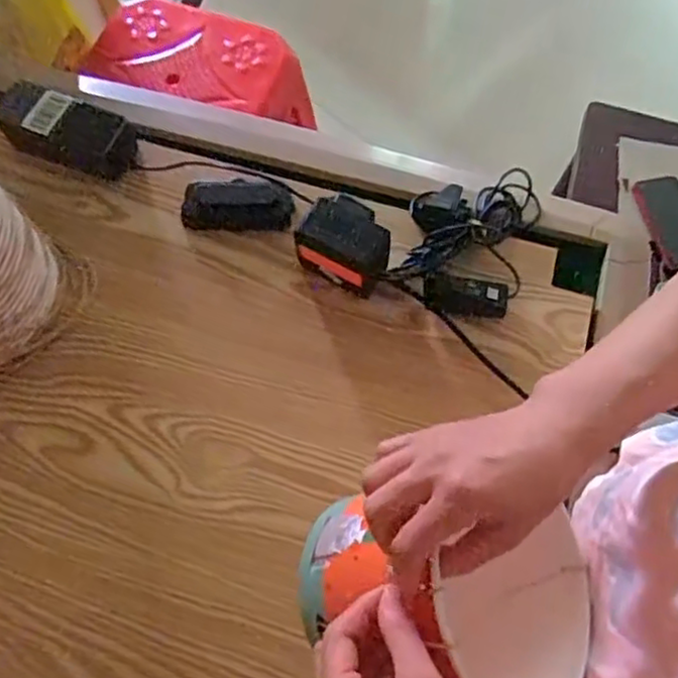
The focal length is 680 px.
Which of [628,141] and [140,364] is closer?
[140,364]

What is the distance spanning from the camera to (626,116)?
3.638 feet

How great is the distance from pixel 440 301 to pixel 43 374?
14.58 inches

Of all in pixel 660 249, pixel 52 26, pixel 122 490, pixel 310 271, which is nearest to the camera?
pixel 122 490

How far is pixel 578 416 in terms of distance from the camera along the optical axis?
366mm

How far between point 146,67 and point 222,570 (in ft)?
2.465

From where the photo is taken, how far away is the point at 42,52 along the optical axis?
116.6cm

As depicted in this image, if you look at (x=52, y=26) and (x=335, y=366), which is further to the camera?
(x=52, y=26)

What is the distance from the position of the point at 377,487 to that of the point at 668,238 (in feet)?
2.756

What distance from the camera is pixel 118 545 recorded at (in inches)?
22.47

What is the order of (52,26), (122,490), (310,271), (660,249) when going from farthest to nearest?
(52,26), (660,249), (310,271), (122,490)

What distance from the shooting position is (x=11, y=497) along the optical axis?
22.99 inches

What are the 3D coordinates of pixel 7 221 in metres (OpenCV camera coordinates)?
(-0.275, -0.098, 0.564)

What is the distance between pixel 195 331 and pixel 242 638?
26.8cm

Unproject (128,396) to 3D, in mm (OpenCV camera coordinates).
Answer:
(-190, 51, 620)

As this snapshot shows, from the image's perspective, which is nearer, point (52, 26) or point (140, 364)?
point (140, 364)

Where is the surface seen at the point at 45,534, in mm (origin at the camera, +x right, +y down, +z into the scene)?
(-243, 161, 575)

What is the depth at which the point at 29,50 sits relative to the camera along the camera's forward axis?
3.815ft

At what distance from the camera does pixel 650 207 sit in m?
1.042

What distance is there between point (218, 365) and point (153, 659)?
24.2 cm

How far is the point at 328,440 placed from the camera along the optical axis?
0.605m

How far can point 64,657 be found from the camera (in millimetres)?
541

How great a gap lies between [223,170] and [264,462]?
0.292 metres
